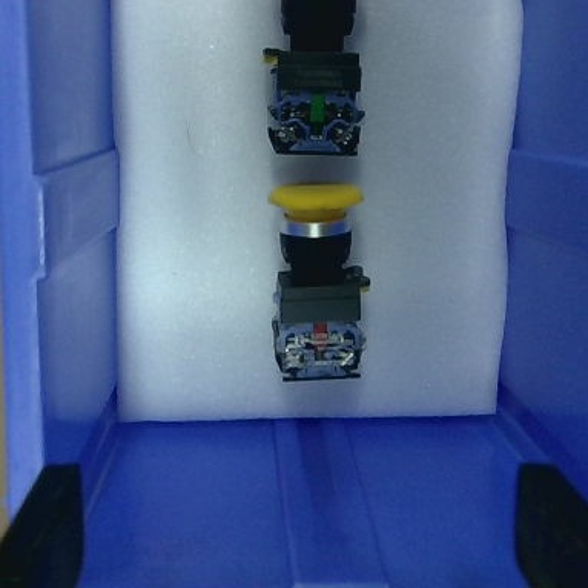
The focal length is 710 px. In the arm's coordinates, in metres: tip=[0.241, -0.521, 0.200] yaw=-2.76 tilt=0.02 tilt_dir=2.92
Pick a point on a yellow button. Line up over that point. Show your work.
Yellow button: pixel (309, 203)
Spot straight below the gripper: (277, 323)
Error right in the image ≈ 0.013 m
Error up in the image ≈ 0.049 m
Image right, in the arm's axes = (cos(yaw), sin(yaw)) = (cos(-2.76), sin(-2.76)) = (-0.928, -0.372)
Image up, in the arm's axes = (-sin(yaw), cos(yaw)) = (0.372, -0.928)
Move = error right * image right + error up * image up = 0.013 * (-0.928, -0.372) + 0.049 * (0.372, -0.928) = (0.006, -0.050) m
Goal = tip + move = (0.241, -0.521) + (0.006, -0.050) = (0.247, -0.571) m
Length of the move = sqrt(0.006^2 + (-0.050)^2) = 0.050 m
Lined up before the move (within 0.02 m)? 0.050 >= 0.02, so no
